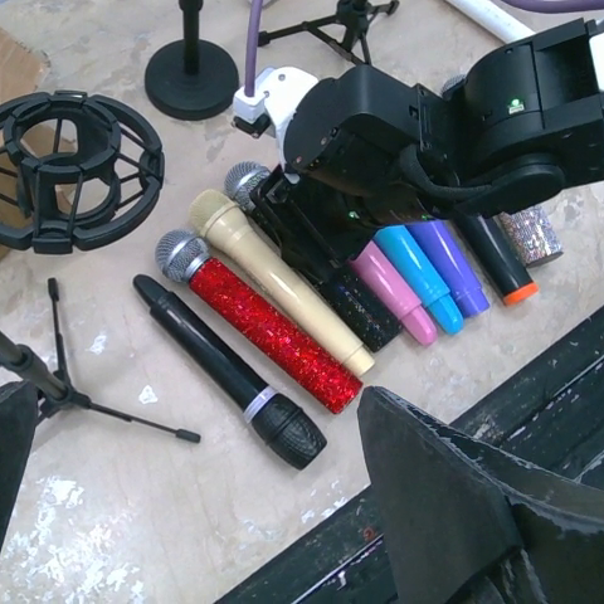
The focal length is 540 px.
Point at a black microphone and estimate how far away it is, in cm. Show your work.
Position in the image: (277, 418)
Edges: (134, 277), (314, 457)
Size in pixels = sqrt((314 - 134)^2 + (457 - 277)^2) = 255 px
True size ≈ 23.3 cm
Depth = focal length * true size / size in pixels = 540 * 23.3 / 255 = 49.3 cm
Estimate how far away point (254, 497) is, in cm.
48.0
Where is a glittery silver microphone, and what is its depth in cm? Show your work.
Position in the image: (525, 225)
Edges: (512, 245), (550, 223)
Size in pixels = sqrt((550 - 512)^2 + (245 - 223)^2) = 44 px
True size ≈ 4.2 cm
Depth = focal length * true size / size in pixels = 540 * 4.2 / 44 = 51.5 cm
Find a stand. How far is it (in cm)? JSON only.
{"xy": [191, 72], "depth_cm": 61.3}
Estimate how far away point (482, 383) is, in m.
0.524
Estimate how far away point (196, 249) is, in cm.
51.8
